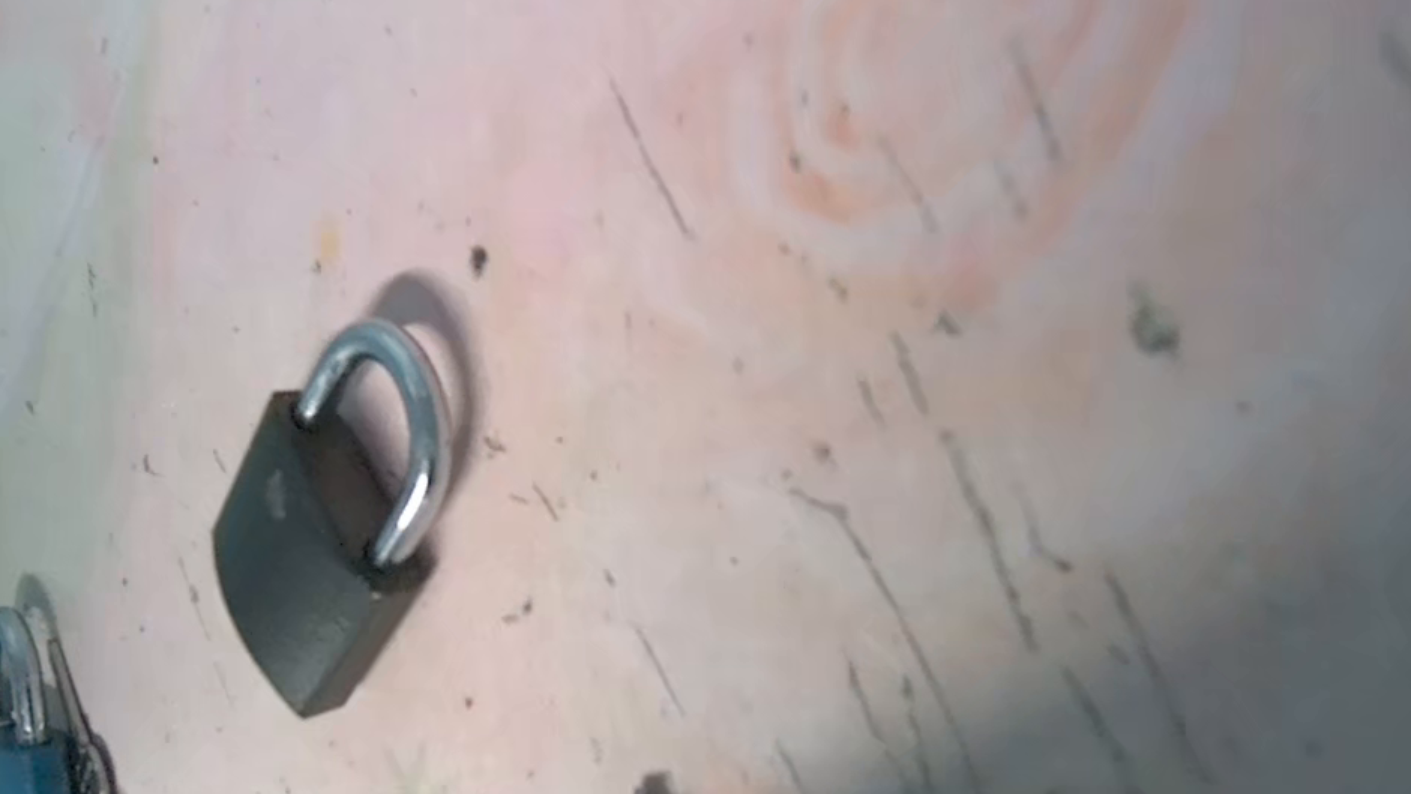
Operator: Compared with the left side of the image, does the right side show more or less of the blue padlock at pixel column 44, row 769?
Robot: Less
Operator: Were this image turned on its side clockwise, would the black padlock at pixel column 314, row 544 be shown above or below the blue padlock at pixel column 44, row 769?
Robot: Below
Operator: Which wording, farther from or closer to, turns 'the blue padlock at pixel column 44, row 769 is ___ the lens than the black padlock at pixel column 314, row 544' into an incorrect statement?
Robot: Closer to
